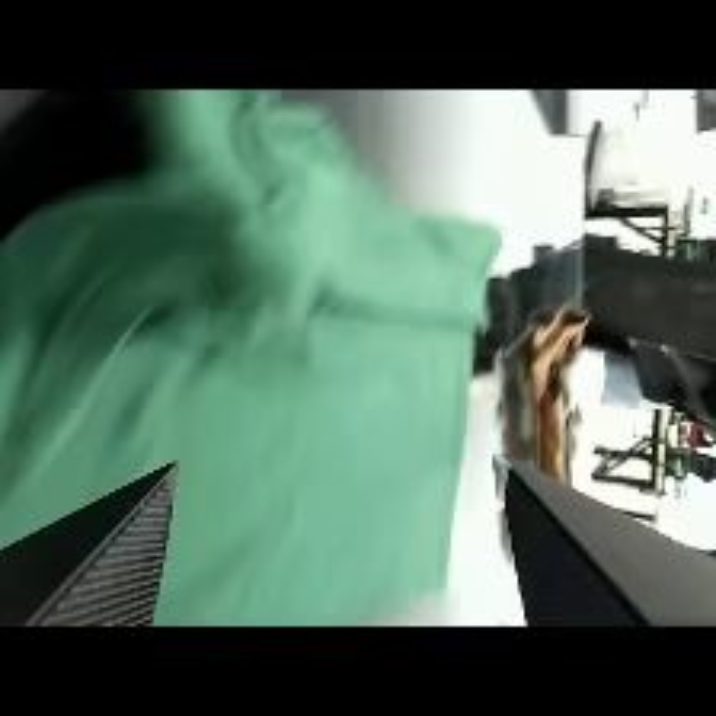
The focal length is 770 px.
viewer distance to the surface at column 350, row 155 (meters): 0.53
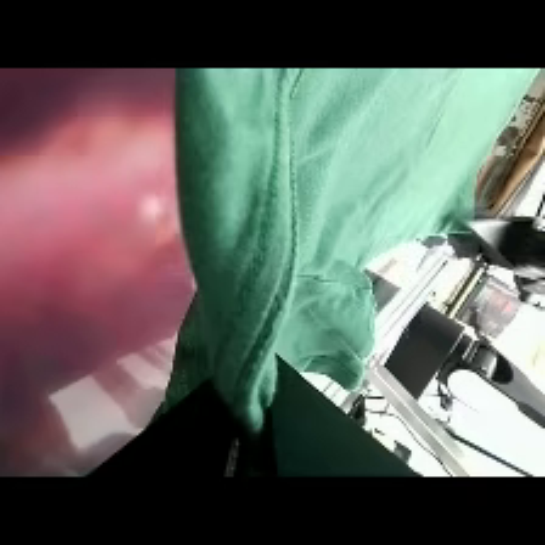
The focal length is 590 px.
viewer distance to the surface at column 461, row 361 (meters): 0.82
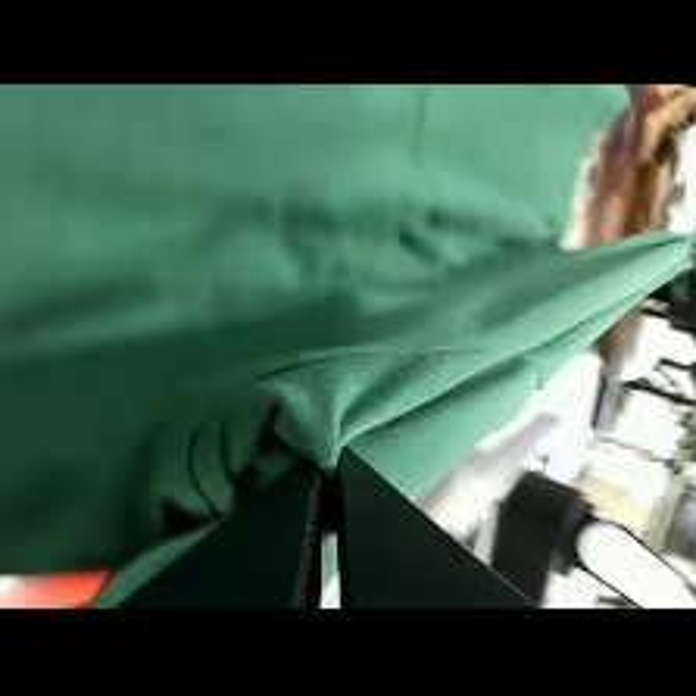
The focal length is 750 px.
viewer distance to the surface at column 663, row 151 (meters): 0.88
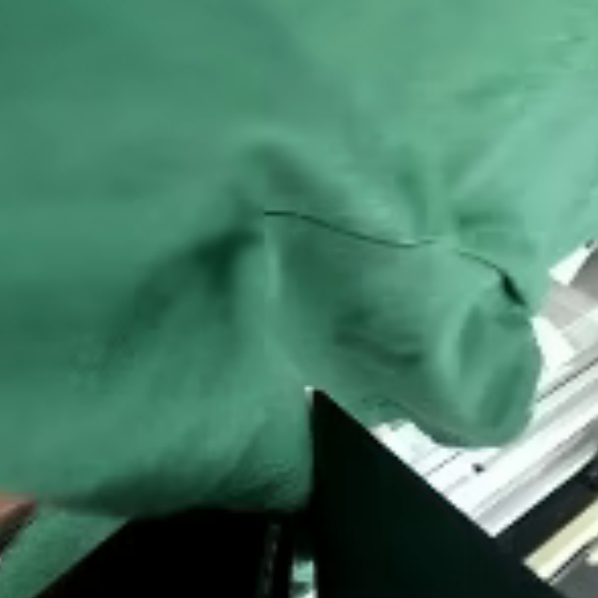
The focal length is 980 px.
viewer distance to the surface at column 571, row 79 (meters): 0.22
